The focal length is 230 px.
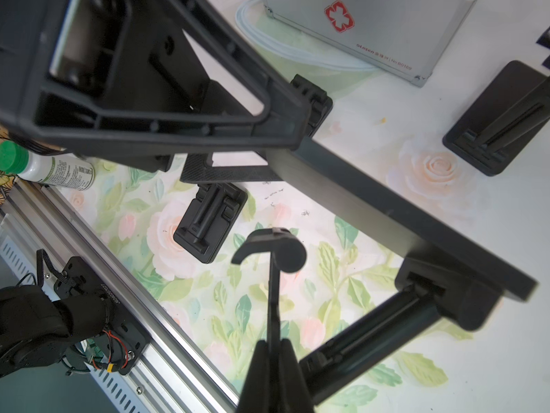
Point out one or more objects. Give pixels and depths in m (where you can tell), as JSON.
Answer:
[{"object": "short strut", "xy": [370, 336]}, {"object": "green-capped bottle", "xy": [52, 167], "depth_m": 0.342}, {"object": "thin black leaf", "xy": [275, 251], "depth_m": 0.090}, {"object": "opened stand", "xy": [505, 118], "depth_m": 0.229}]

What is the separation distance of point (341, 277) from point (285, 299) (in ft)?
0.26

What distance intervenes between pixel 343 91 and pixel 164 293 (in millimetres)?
382

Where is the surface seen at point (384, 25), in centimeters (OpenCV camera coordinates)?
(11.9, -18.4, 26.1)

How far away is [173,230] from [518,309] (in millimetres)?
448

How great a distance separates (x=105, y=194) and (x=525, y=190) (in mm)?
592

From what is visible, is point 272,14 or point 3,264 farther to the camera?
point 3,264

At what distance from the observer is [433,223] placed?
0.08 metres

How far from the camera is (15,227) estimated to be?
43.1 centimetres

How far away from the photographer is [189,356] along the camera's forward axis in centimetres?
33.2

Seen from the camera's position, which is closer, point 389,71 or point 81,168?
point 389,71

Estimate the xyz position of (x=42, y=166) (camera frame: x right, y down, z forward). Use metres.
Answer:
(-0.335, -0.053, 0.330)

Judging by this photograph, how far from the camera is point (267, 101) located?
2.87 inches

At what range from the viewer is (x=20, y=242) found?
0.42m

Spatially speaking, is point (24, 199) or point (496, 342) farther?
point (24, 199)

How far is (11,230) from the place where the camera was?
43.3 centimetres

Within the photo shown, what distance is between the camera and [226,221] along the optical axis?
0.33 metres

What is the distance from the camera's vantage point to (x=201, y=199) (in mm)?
340
